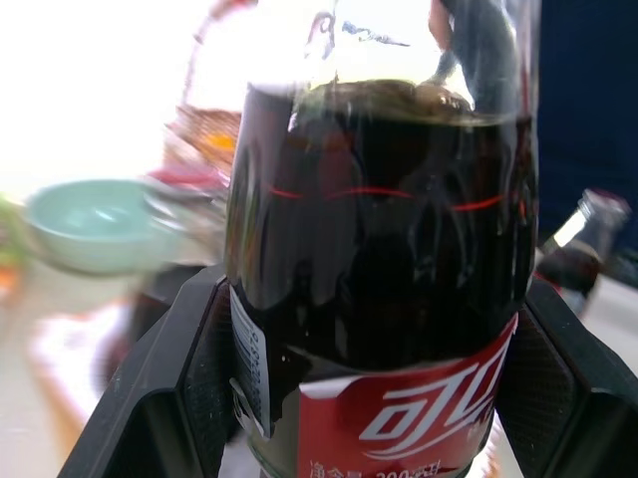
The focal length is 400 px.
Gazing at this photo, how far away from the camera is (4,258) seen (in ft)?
1.054

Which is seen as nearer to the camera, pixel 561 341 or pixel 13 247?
pixel 561 341

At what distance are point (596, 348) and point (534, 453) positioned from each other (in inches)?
0.80

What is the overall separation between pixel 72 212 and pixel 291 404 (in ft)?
1.334

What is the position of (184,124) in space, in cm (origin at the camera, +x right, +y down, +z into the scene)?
(-14.6, -12.5, 42.6)

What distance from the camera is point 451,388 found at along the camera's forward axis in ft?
0.195

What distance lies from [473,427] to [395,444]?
0.015 m

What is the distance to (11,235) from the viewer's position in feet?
1.115

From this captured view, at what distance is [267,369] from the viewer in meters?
0.063

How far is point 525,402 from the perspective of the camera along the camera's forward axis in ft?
0.221

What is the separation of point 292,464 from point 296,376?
0.018 metres

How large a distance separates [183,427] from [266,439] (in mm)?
15

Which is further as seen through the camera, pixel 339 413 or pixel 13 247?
pixel 13 247

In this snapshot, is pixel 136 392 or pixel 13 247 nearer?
pixel 136 392

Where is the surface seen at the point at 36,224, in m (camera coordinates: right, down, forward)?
(-0.246, -0.013, 0.338)

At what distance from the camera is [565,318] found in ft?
0.226

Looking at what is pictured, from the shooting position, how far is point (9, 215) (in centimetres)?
35.4

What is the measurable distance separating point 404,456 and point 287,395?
2.1 cm

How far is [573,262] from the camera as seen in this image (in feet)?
0.988

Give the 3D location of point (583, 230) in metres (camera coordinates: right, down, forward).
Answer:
(0.202, -0.007, 0.297)

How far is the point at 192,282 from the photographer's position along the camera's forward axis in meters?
0.078
